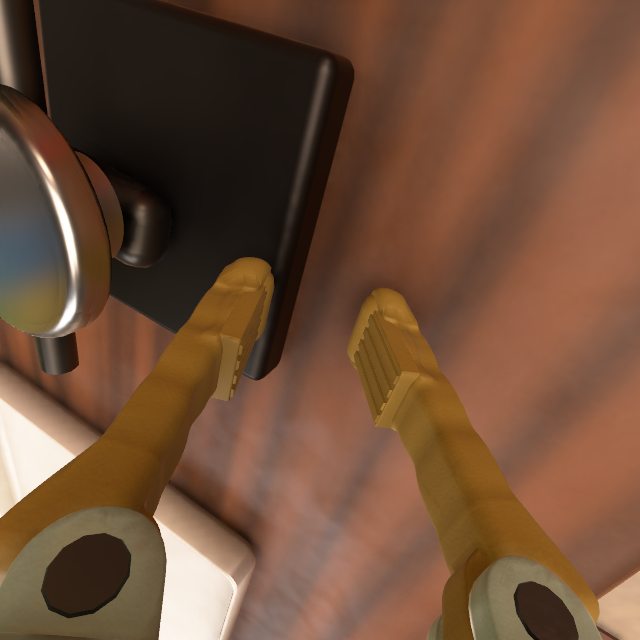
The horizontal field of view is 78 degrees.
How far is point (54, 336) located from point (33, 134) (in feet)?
0.18

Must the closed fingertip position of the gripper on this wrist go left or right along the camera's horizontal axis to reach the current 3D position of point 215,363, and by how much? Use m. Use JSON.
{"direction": "left", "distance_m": 0.023}

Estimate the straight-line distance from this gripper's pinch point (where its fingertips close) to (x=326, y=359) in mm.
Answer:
37

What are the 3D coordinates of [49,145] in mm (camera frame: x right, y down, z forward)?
(-60, -39, 88)

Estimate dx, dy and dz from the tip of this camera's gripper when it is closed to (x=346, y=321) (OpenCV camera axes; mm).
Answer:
(13, 3, 19)

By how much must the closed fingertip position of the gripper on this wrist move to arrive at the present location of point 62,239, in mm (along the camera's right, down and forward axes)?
(-57, -16, -45)

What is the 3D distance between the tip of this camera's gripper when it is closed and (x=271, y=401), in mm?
74

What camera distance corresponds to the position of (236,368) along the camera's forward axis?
3.96 inches

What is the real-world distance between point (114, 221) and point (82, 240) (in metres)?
0.03

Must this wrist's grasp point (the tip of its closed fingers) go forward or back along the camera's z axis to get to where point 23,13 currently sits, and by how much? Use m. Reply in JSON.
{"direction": "back", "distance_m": 0.048}

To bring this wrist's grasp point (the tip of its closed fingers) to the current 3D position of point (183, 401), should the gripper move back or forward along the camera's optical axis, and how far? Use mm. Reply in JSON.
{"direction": "back", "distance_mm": 58}

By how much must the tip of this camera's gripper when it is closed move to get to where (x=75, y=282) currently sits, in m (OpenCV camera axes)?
(-0.057, -0.006, -0.040)

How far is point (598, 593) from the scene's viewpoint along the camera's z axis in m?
0.15

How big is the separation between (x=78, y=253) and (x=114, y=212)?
30 millimetres

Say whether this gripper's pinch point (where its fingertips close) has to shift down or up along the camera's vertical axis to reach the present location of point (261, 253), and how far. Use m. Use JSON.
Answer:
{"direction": "up", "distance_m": 0.020}

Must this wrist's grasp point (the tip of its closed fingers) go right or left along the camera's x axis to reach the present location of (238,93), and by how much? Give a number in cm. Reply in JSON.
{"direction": "left", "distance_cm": 2.2}

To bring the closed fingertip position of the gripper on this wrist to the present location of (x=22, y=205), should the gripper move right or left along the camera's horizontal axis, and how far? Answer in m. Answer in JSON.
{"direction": "left", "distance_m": 0.067}

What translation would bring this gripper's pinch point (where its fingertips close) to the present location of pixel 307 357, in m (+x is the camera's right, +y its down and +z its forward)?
(-0.003, 0.019, 0.035)

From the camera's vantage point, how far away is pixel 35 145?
0.281 ft

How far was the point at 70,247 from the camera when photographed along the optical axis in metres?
0.09
